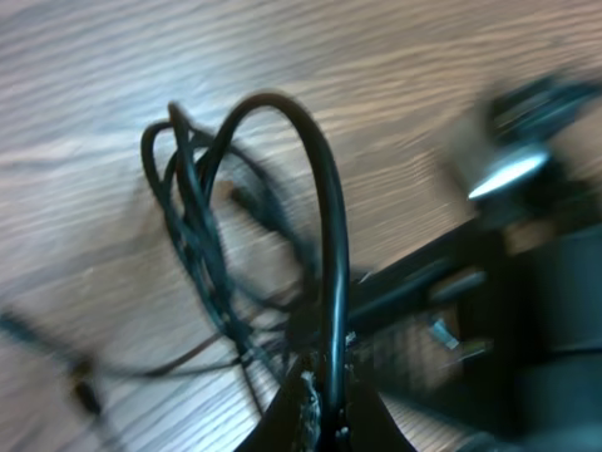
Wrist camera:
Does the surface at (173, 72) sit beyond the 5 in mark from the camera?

Yes

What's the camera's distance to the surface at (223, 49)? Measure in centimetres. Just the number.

29.7

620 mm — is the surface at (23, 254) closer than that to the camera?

Yes

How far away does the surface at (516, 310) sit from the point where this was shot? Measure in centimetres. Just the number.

10.9

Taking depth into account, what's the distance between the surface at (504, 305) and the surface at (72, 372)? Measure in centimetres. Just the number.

27.1

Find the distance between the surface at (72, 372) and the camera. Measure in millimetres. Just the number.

274

